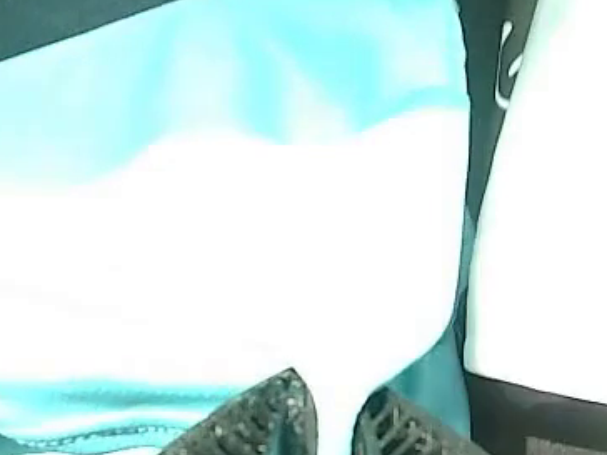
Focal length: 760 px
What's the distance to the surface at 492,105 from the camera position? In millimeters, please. 255 mm
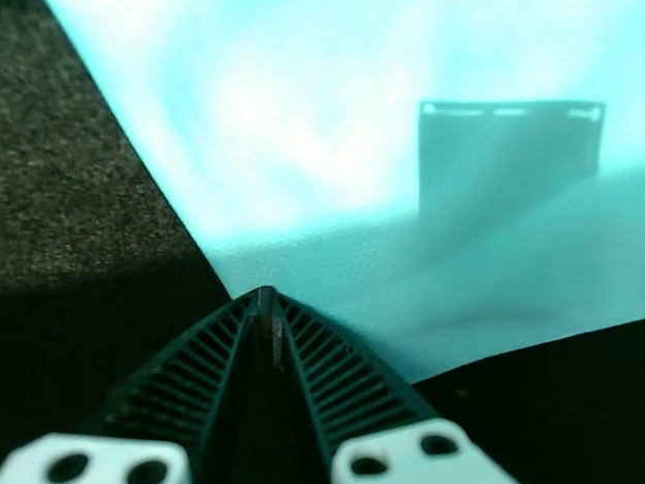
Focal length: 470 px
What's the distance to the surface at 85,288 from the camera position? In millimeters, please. 134 mm
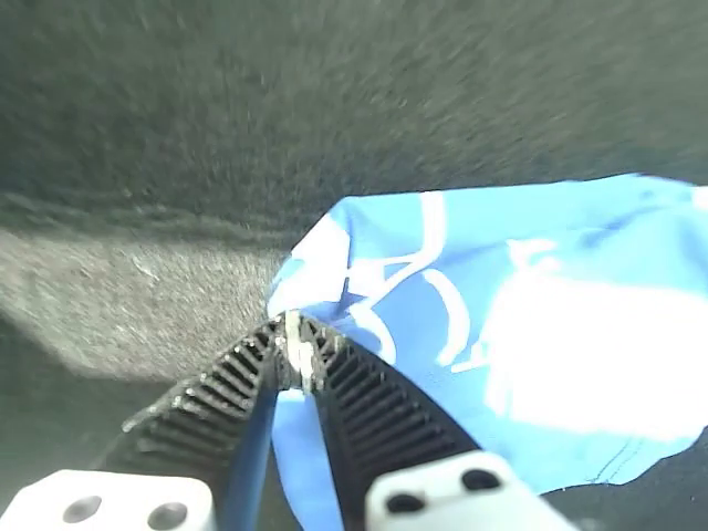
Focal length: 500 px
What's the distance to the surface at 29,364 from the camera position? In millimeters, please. 188 mm
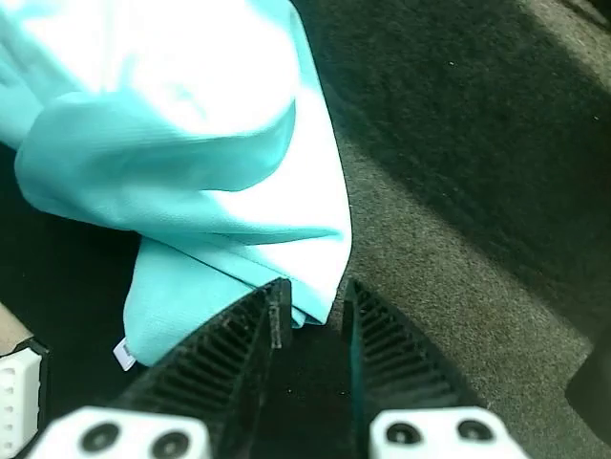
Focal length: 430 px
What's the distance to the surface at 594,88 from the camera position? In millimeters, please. 232 mm
